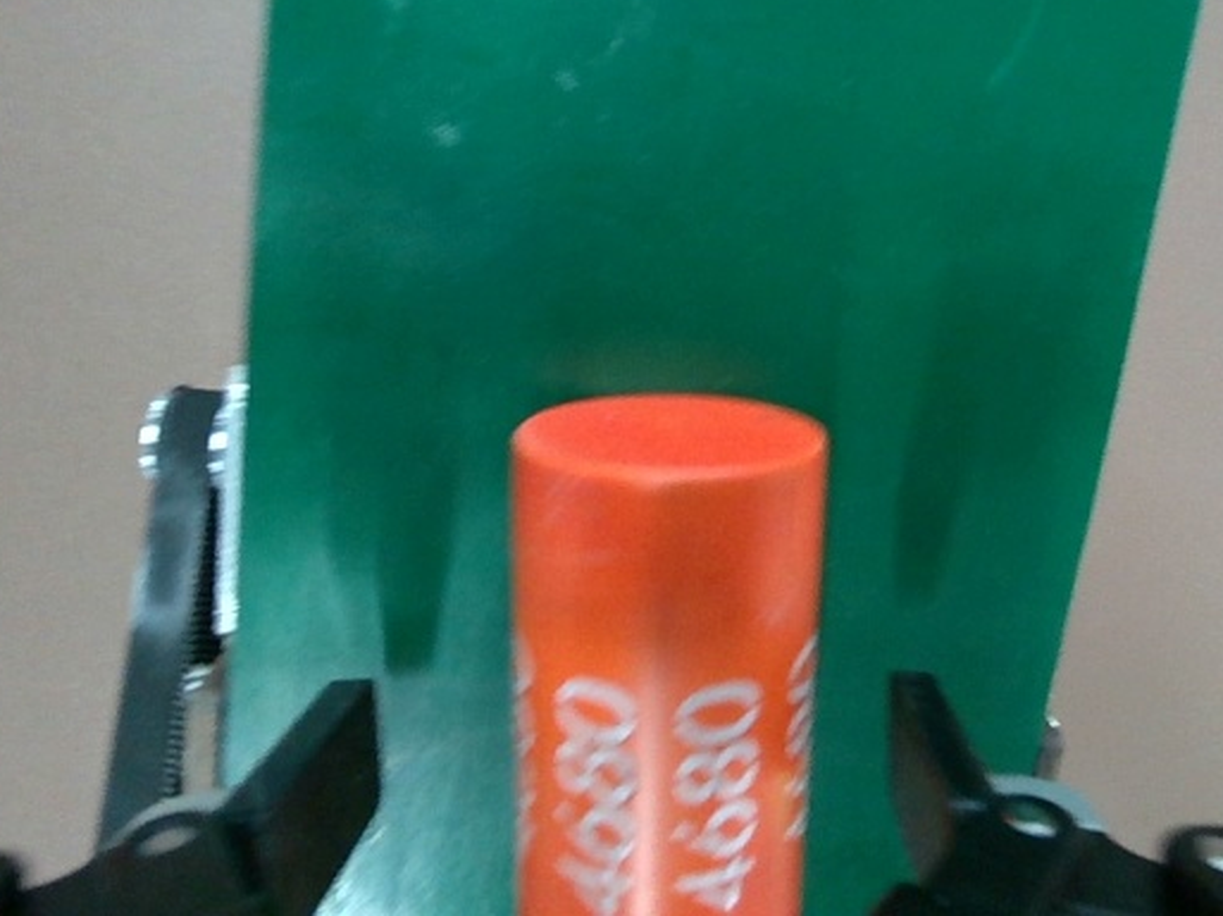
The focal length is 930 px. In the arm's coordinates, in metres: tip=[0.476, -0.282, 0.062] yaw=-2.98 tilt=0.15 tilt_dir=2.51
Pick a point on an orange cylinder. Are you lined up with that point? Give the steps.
Orange cylinder: at (671, 511)
Going straight down, the gripper lands at: (638, 703)
Error right in the picture ≈ 0.004 m
Error up in the picture ≈ 0.053 m
Picture right, in the arm's axes = (cos(yaw), sin(yaw)) = (cos(-2.98), sin(-2.98)) = (-0.987, -0.161)
Picture up, in the arm's axes = (-sin(yaw), cos(yaw)) = (0.161, -0.987)
Move = error right × picture right + error up × picture up = 0.004 × (-0.987, -0.161) + 0.053 × (0.161, -0.987) = (0.005, -0.053) m
Goal = tip + move = (0.476, -0.282) + (0.005, -0.053) = (0.481, -0.335) m
Length of the move = √(0.005² + (-0.053)²) = 0.053 m
Lined up (within 0.02 m)? 0.053 ≥ 0.02, so no
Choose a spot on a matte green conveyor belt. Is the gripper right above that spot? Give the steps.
Matte green conveyor belt: at (749, 82)
Going straight down, the gripper lands at: (638, 703)
Error right in the picture ≈ 0.020 m
Error up in the picture ≈ 0.107 m
Picture right, in the arm's axes = (cos(yaw), sin(yaw)) = (cos(-2.98), sin(-2.98)) = (-0.987, -0.161)
Picture up, in the arm's axes = (-sin(yaw), cos(yaw)) = (0.161, -0.987)
Move = error right × picture right + error up × picture up = 0.020 × (-0.987, -0.161) + 0.107 × (0.161, -0.987) = (-0.003, -0.109) m
Goal = tip + move = (0.476, -0.282) + (-0.003, -0.109) = (0.473, -0.391) m
Length of the move = √((-0.003)² + (-0.109)²) = 0.109 m
Lined up (within 0.02 m)? 0.109 ≥ 0.02, so no
